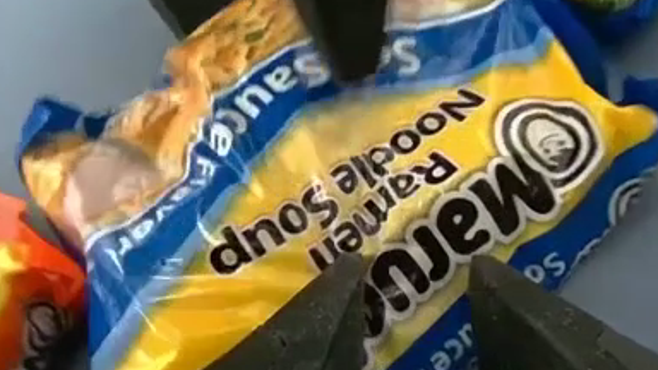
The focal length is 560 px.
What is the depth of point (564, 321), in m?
0.075
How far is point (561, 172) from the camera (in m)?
0.111
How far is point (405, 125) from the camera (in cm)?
11.5
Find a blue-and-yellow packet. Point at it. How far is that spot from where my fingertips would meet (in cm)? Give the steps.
Where the fingertips would meet: pixel (418, 278), depth ≈ 11.0 cm
Blue-and-yellow packet: pixel (264, 168), depth ≈ 10.7 cm
Ahead = object depth - fingertip depth = 10.7 - 11.0 = -0.3 cm
Right of the fingertips ≈ -3.0 cm
Down from the fingertips ≈ -2.2 cm
Total distance = √(ahead² + right² + down²) = √((-0.3)² + (-3.0)² + (-2.2)²) = 3.7 cm
